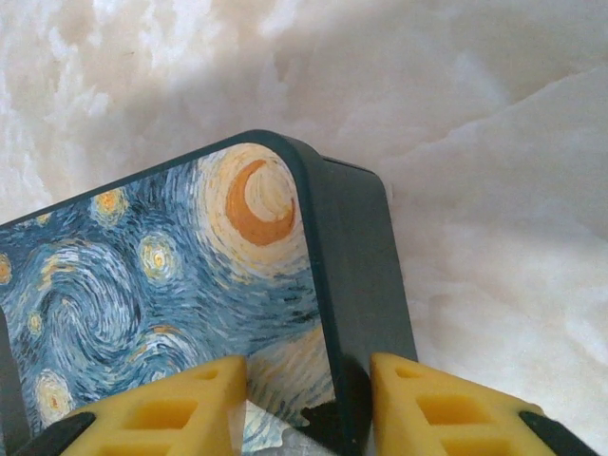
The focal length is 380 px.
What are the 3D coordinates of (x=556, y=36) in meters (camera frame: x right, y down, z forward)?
(0.082, -0.063, 0.120)

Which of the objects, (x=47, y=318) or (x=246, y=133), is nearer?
(x=246, y=133)

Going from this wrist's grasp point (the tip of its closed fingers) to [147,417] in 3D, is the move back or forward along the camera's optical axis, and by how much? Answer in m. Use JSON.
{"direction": "back", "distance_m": 0.023}

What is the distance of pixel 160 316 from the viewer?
0.105 metres

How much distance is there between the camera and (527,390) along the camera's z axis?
13.0cm

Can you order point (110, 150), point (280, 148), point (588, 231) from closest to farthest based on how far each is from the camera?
point (280, 148) < point (588, 231) < point (110, 150)

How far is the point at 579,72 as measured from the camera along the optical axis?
0.118 metres

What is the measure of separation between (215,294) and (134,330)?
0.034m

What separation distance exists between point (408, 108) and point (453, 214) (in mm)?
44

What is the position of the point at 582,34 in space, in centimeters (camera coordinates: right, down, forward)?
(8.8, -6.2, 11.7)

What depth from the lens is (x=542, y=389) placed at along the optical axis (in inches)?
5.03

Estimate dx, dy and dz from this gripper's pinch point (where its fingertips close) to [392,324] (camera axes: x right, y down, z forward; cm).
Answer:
(2.8, -0.5, 2.7)

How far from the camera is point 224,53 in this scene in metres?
0.181

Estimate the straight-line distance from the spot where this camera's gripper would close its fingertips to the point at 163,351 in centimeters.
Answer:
4.2

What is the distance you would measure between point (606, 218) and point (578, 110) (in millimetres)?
35

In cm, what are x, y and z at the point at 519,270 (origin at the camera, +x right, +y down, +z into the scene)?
(7.5, 1.3, 12.9)

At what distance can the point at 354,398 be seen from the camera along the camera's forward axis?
82 millimetres

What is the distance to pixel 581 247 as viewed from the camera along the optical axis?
120 millimetres

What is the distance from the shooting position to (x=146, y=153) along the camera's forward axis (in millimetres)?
211

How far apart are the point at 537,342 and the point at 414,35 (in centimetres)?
11.9

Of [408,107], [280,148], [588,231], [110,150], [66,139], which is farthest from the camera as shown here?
[66,139]

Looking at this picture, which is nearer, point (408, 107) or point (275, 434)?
point (275, 434)

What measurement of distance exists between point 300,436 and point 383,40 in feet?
0.459

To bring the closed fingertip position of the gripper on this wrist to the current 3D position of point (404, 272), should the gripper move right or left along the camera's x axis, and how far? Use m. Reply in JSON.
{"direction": "right", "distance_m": 0.039}

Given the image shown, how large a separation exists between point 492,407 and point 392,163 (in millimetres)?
100

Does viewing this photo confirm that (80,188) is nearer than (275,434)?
No

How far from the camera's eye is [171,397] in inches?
2.77
